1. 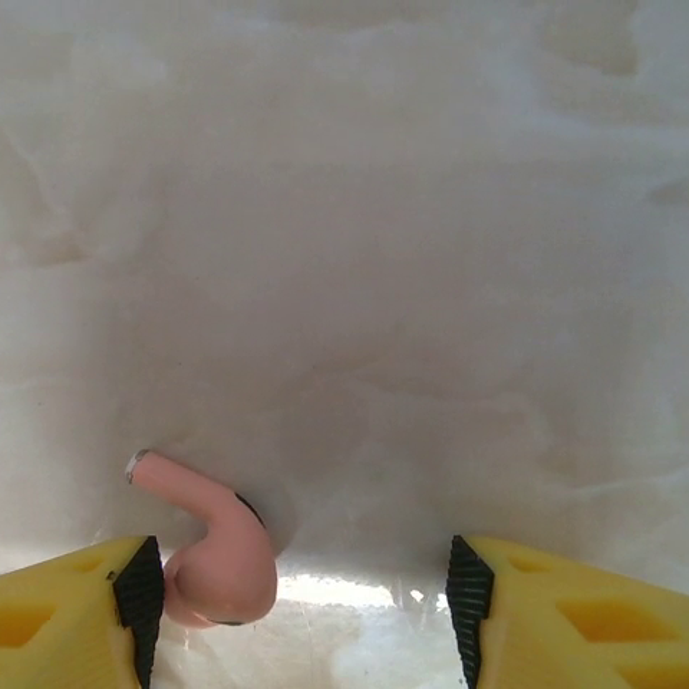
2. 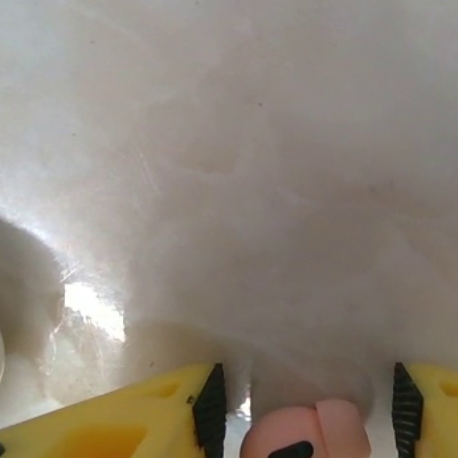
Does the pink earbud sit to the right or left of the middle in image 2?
right

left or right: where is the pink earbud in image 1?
left

